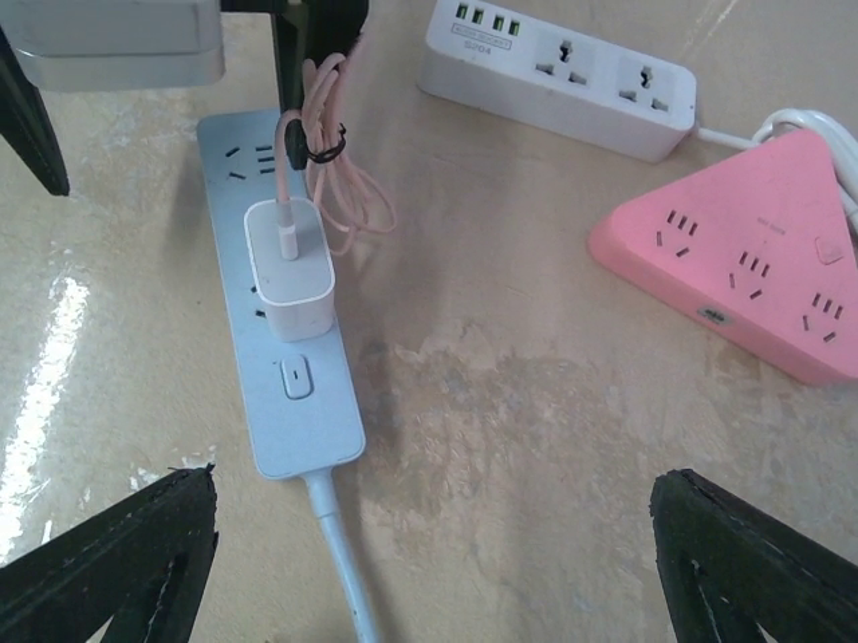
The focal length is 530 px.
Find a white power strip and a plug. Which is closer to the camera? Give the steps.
White power strip: at (514, 66), depth ≈ 28.7 cm
Plug: at (284, 233), depth ≈ 18.1 cm
Depths: 18.1 < 28.7
Closer: plug
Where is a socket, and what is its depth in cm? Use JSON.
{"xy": [740, 244], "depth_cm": 26.5}
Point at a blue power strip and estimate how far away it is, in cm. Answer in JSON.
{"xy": [309, 434], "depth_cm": 20.8}
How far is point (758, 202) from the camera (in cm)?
27.0
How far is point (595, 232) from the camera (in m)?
0.280
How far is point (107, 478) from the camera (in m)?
0.215
